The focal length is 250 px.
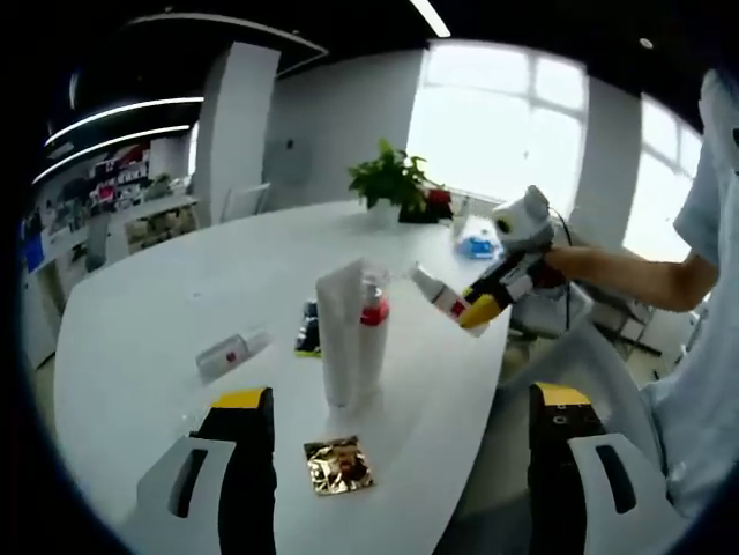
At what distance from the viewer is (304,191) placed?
277.1cm

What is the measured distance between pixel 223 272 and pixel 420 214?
38.14 inches

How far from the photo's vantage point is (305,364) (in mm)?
322

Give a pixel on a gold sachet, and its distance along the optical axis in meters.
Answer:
(337, 465), 0.199 meters

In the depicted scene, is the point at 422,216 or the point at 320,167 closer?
the point at 422,216

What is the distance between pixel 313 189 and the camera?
2714 mm

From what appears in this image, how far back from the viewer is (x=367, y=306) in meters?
0.238

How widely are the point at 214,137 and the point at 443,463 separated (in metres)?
2.820

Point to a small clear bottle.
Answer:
[231,350]

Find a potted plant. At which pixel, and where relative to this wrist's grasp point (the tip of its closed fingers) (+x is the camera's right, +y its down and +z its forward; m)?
(393, 179), offset (0.000, -0.486, 0.829)

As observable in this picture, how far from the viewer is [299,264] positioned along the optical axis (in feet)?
1.996

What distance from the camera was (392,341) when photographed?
0.396m

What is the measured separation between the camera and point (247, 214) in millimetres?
1166

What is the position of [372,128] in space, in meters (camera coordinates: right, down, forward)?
(-0.225, -1.635, 2.194)

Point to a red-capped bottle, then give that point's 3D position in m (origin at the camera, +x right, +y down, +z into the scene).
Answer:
(373, 330), at (-0.020, 0.045, 0.241)

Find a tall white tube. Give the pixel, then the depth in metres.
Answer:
(340,333), 0.192 metres

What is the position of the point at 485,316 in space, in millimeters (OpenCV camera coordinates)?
(104, 35, 264)

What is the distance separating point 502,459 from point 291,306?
1.407ft

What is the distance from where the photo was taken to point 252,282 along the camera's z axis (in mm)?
494

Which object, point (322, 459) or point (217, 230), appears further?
point (217, 230)

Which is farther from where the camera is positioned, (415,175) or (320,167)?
(320,167)

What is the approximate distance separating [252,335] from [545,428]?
0.368 meters
